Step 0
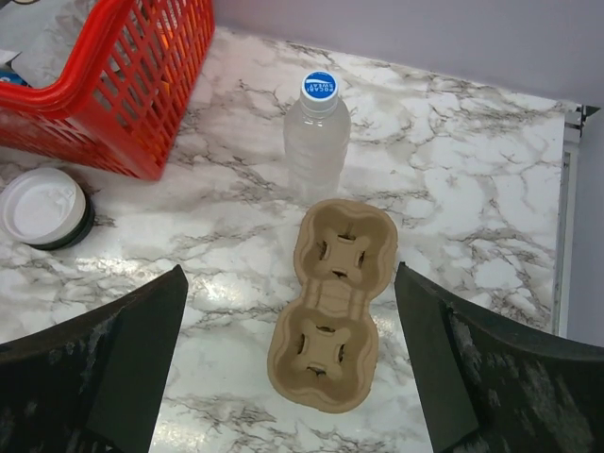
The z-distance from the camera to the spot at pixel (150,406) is 114 mm.
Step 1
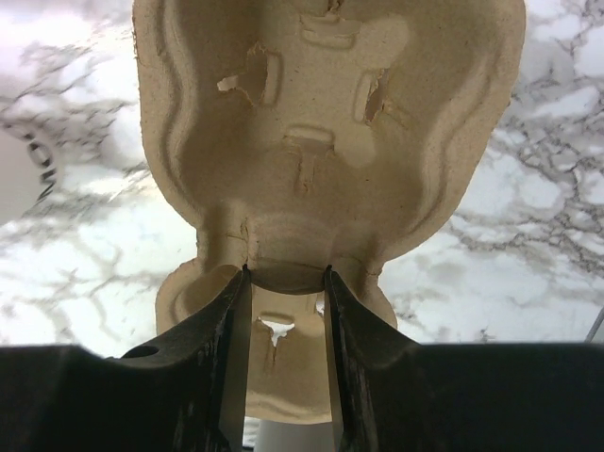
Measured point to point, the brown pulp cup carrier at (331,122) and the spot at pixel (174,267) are 242 mm apart.
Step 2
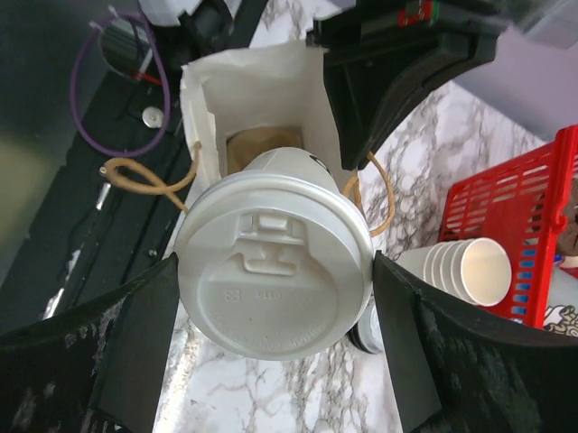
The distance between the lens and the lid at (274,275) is 144 mm.
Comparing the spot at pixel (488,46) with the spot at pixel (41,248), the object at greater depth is the spot at pixel (41,248).
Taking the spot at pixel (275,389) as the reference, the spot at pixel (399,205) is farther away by 114 mm.
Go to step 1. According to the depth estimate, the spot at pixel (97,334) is 368 mm from the camera.
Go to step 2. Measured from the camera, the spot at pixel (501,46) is 646 mm away.
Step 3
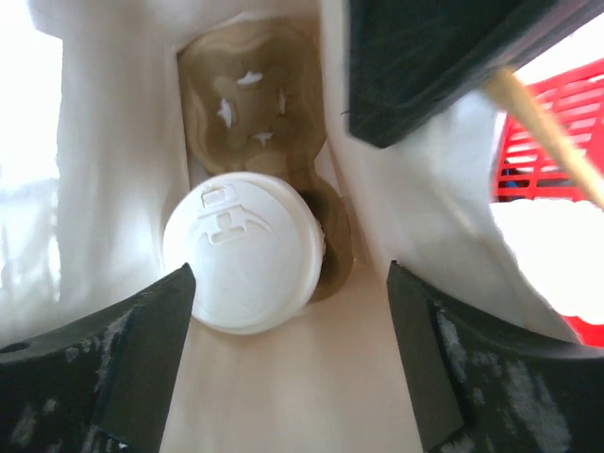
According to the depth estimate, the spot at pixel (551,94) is 392 mm from the camera.
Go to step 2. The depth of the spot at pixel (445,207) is 675 mm.
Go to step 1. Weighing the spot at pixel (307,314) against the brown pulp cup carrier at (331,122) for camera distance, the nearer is the brown pulp cup carrier at (331,122).
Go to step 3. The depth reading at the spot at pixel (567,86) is 376 mm.
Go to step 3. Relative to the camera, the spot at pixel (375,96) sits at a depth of 76 mm.
